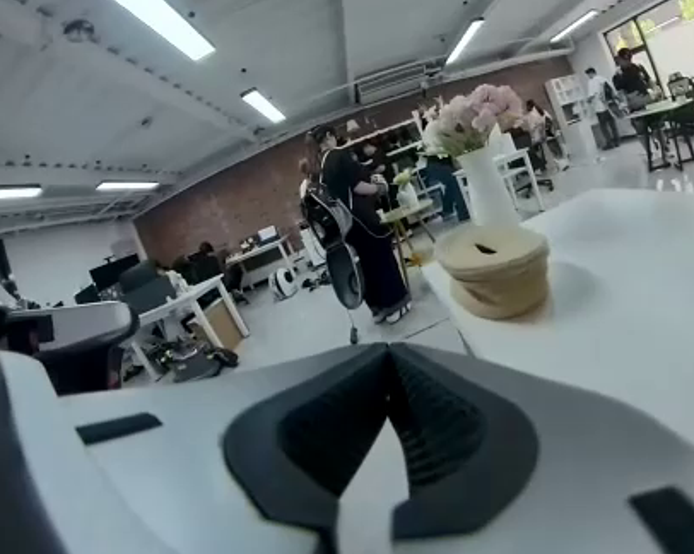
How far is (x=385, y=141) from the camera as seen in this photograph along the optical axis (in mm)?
3956

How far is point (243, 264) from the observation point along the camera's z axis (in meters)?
5.304

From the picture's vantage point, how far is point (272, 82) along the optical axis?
9.626ft

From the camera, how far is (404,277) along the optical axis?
2103 mm

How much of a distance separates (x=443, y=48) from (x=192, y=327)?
17.554 ft

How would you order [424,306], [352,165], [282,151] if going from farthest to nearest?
[282,151] > [424,306] > [352,165]

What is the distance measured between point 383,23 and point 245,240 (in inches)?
170.56

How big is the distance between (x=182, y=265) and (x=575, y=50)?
27.189 feet

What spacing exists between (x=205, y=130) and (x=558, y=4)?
6131 mm

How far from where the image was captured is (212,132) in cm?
374.0

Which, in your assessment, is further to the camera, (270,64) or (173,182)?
(173,182)

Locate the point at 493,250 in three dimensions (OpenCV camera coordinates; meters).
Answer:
(0.238, -0.036, 0.380)

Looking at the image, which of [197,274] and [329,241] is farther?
[197,274]

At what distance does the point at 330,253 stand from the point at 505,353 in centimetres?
158.9

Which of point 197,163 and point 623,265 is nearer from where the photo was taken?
point 623,265

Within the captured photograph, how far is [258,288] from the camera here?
532.5cm

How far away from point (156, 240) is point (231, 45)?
4.721 meters

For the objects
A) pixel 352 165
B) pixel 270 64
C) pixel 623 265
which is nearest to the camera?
pixel 623 265

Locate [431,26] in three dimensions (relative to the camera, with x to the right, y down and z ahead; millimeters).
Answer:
(1070, -3414, 2373)

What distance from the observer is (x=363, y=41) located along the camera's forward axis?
8.128 feet

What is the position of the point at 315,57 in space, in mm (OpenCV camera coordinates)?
(-519, -2782, 2602)

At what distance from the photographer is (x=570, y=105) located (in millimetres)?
3126

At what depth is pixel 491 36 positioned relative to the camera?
272.4 centimetres
